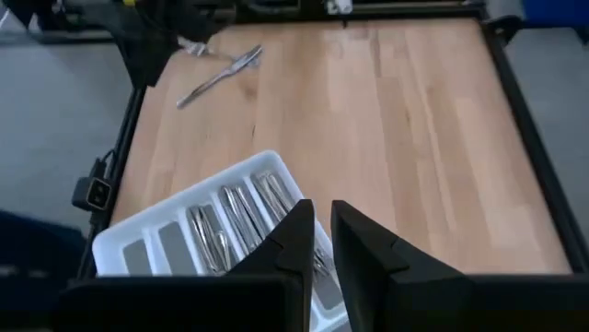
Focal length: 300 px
How long would a straight line from the spot at pixel (434,106) to the spot at pixel (552,209) be? Give it in inches.

10.0

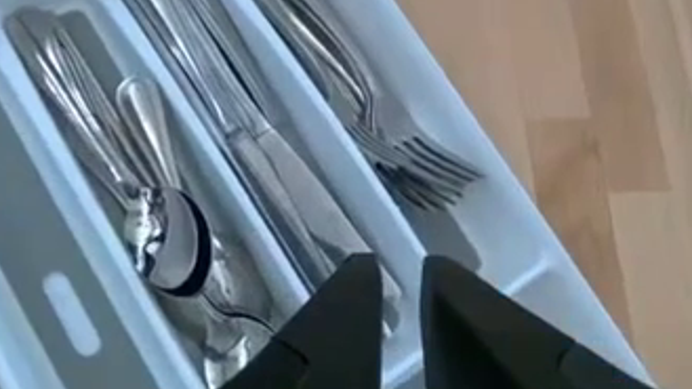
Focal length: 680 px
How long would a straight line from the spot at pixel (516,217) to the spot at pixel (669,289) be? Give it in inches.

5.1

